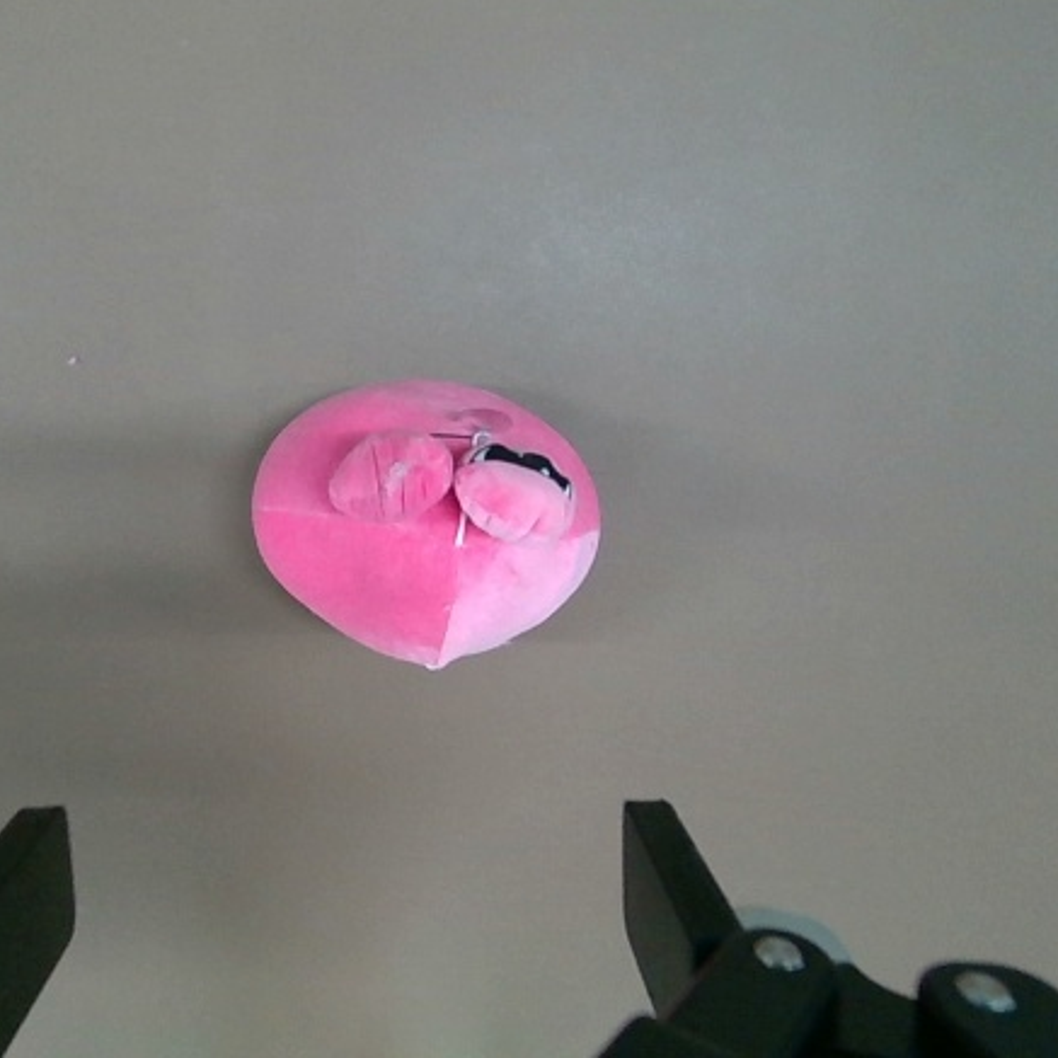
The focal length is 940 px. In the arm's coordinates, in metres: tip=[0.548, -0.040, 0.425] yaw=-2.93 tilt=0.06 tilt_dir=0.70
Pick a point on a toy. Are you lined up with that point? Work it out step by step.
Toy: at (429, 521)
Going straight down, the gripper lands at: (411, 528)
Offset right in the picture ≈ 0.009 m
Offset up in the picture ≈ 0.002 m
Picture right, in the arm's axes = (cos(yaw), sin(yaw)) = (cos(-2.93), sin(-2.93)) = (-0.978, -0.210)
Picture up, in the arm's axes = (-sin(yaw), cos(yaw)) = (0.210, -0.978)
Move = offset right × picture right + offset up × picture up = 0.009 × (-0.978, -0.210) + 0.002 × (0.210, -0.978) = (-0.008, -0.004) m
Goal = tip + move = (0.548, -0.040) + (-0.008, -0.004) = (0.540, -0.044) m
Length of the move = √((-0.008)² + (-0.004)²) = 0.009 m
Lined up (within 0.02 m)? 0.009 < 0.02, so yes
